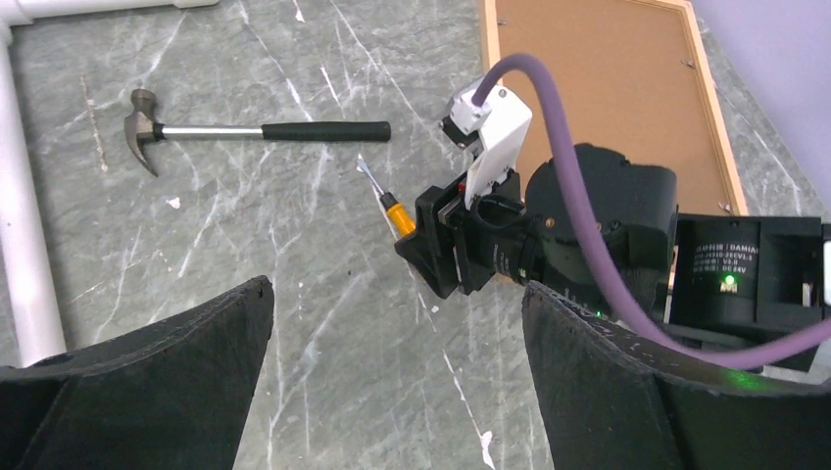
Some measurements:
**Question:** Would a 2 cm advance of the TCP along its approach vector fall short of the white pipe structure? Reply YES or NO.
**Answer:** YES

**Question:** After going 9.2 cm forward, am I still short of the screwdriver? Reply YES or NO.
**Answer:** YES

**Question:** How much lateral travel brings the tool tip in line with the white pipe structure? Use cm.
**Answer:** left 26.9 cm

**Question:** Tell me whether the screwdriver is left or right of the end effector.
**Answer:** left

